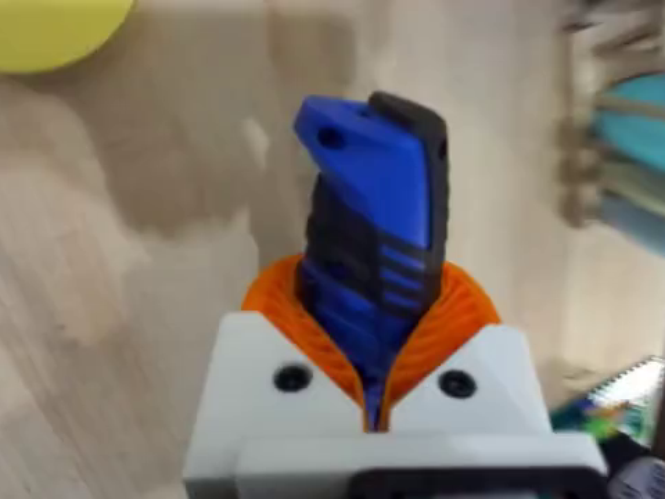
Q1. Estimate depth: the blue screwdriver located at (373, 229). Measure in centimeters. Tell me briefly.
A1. It's 13.8 cm away.

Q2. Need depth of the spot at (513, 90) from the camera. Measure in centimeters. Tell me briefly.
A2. Its depth is about 27.6 cm.

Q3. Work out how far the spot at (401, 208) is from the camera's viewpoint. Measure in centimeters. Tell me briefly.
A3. The camera is 13.5 cm from the spot at (401, 208).

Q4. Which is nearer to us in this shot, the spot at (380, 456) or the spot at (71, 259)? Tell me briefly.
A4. It looks like the spot at (380, 456) is nearer.

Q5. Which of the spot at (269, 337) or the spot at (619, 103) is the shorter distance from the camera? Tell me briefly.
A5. The spot at (269, 337).

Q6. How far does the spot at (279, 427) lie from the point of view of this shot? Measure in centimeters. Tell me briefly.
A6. I'd say 10.6 cm.

